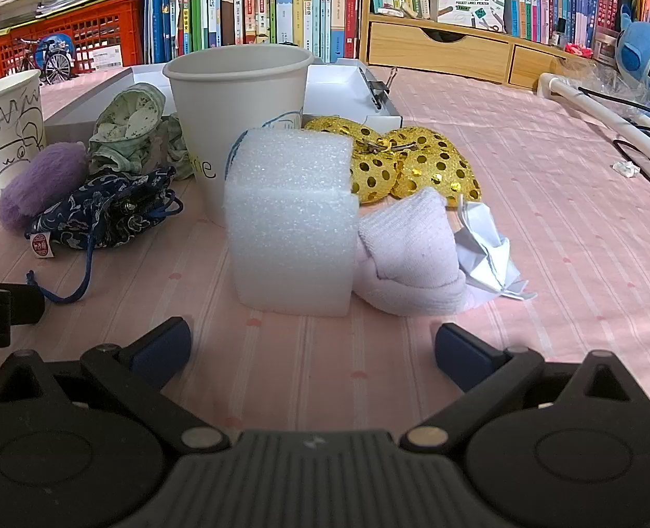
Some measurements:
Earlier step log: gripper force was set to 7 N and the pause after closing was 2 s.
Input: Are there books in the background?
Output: Yes, there is a row of books at the back of the scene.
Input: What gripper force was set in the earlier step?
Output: The gripper force was set to 7 N.
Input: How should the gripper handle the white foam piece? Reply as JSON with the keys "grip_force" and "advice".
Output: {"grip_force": "light", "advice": "Close the jaws gently on opposite sides so the soft foam is not crushed, and lift it straight up to avoid knocking the things beside it."}
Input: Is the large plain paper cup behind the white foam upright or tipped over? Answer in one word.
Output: Upright
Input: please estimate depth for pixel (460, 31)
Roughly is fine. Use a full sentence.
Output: Pixel (460, 31) sits 502 millimeters from the camera.
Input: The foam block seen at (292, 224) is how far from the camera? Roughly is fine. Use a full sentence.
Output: Looking through the camera, the foam block seen at (292, 224) is about 134 millimeters away.
